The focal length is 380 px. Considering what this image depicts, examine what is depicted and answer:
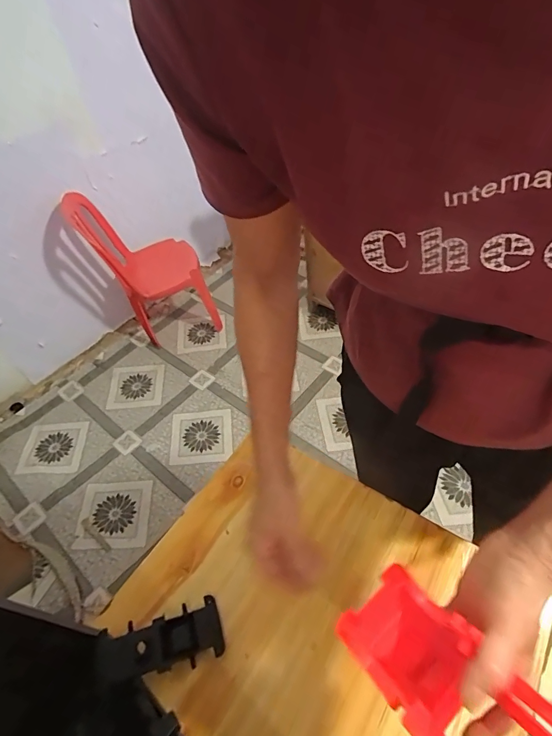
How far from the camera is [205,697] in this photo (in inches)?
18.76

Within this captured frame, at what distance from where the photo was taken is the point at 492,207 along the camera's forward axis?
6.99 inches

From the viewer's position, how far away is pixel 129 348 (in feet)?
5.572

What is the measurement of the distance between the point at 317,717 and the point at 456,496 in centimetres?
81.8

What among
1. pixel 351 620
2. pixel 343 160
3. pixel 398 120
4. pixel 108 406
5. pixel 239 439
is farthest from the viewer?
pixel 108 406

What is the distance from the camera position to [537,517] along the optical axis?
0.978 feet

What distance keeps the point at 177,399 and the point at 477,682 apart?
1.351 m

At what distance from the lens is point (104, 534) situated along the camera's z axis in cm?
115.6

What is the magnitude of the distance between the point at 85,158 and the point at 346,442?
140.0 cm

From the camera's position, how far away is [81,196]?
1400 millimetres

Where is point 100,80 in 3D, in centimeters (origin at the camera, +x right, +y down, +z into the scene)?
(-62.7, -102.6, 140.2)

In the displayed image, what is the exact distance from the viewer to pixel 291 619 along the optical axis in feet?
1.695

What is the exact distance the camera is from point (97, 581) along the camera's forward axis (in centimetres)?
106.6

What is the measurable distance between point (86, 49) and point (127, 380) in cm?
118.1

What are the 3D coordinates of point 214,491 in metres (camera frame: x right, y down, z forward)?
(-0.104, 0.211, 0.654)

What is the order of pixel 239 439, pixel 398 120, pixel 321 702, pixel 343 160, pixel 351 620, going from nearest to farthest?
1. pixel 398 120
2. pixel 343 160
3. pixel 351 620
4. pixel 321 702
5. pixel 239 439

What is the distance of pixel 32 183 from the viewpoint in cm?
142.4

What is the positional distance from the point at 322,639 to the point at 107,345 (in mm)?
1525

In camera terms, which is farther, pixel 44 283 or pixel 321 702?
pixel 44 283

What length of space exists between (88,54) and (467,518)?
195.7 cm

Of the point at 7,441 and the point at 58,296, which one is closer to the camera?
the point at 7,441

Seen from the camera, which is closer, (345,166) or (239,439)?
(345,166)

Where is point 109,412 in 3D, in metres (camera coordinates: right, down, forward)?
(-0.639, 0.172, 1.494)
